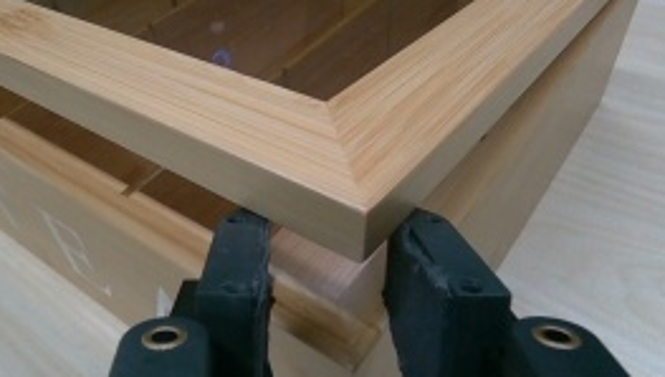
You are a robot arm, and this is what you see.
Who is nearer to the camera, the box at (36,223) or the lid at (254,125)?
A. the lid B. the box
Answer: A. the lid
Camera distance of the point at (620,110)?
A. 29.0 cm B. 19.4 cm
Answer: A. 29.0 cm
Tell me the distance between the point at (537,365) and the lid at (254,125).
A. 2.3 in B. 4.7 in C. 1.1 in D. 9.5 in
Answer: A. 2.3 in
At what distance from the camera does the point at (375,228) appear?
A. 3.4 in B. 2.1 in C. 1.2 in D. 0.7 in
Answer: A. 3.4 in
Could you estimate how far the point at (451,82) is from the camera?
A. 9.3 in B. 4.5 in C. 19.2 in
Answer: B. 4.5 in
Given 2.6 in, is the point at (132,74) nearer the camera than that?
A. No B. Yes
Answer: A. No
